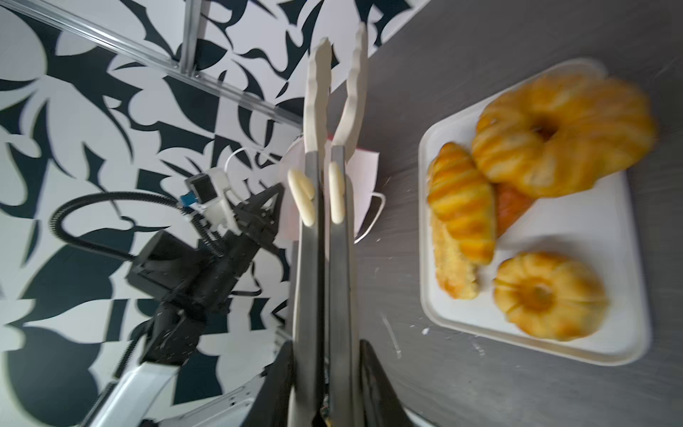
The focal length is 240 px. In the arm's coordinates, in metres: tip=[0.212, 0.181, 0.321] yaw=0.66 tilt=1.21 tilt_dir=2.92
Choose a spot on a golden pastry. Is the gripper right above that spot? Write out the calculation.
Golden pastry: at (549, 294)
Going straight down, the gripper lands at: (563, 324)
Gap right in the picture ≈ -0.007 m
Gap up in the picture ≈ 0.025 m
Picture right, in the arm's axes = (cos(yaw), sin(yaw)) = (cos(0.66), sin(0.66)) = (0.790, 0.613)
Picture up, in the arm's axes = (-sin(yaw), cos(yaw)) = (-0.613, 0.790)
Move = gap right * picture right + gap up * picture up = -0.007 * (0.790, 0.613) + 0.025 * (-0.613, 0.790) = (-0.021, 0.015) m
New position = tip + move = (0.212, 0.181) + (-0.021, 0.015) = (0.191, 0.196) m
Distance to move = sqrt((-0.021)^2 + 0.015^2) = 0.026 m
Lined up (within 0.02 m)? 0.026 >= 0.02, so no
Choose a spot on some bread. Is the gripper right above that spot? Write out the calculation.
Bread: at (461, 202)
Going straight down, the gripper lands at: (563, 324)
Gap right in the picture ≈ -0.050 m
Gap up in the picture ≈ 0.123 m
Picture right, in the arm's axes = (cos(yaw), sin(yaw)) = (cos(0.66), sin(0.66)) = (0.790, 0.613)
Picture up, in the arm's axes = (-sin(yaw), cos(yaw)) = (-0.613, 0.790)
Move = gap right * picture right + gap up * picture up = -0.050 * (0.790, 0.613) + 0.123 * (-0.613, 0.790) = (-0.115, 0.067) m
New position = tip + move = (0.212, 0.181) + (-0.115, 0.067) = (0.097, 0.248) m
Distance to move = sqrt((-0.115)^2 + 0.067^2) = 0.133 m
Lined up (within 0.02 m)? 0.133 >= 0.02, so no
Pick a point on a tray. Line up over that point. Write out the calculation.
Tray: at (582, 224)
Going straight down, the gripper lands at: (563, 324)
Gap right in the picture ≈ 0.025 m
Gap up in the picture ≈ 0.091 m
Picture right, in the arm's axes = (cos(yaw), sin(yaw)) = (cos(0.66), sin(0.66)) = (0.790, 0.613)
Picture up, in the arm's axes = (-sin(yaw), cos(yaw)) = (-0.613, 0.790)
Move = gap right * picture right + gap up * picture up = 0.025 * (0.790, 0.613) + 0.091 * (-0.613, 0.790) = (-0.036, 0.087) m
New position = tip + move = (0.212, 0.181) + (-0.036, 0.087) = (0.176, 0.268) m
Distance to move = sqrt((-0.036)^2 + 0.087^2) = 0.094 m
Lined up before the move (within 0.02 m)? 0.094 >= 0.02, so no
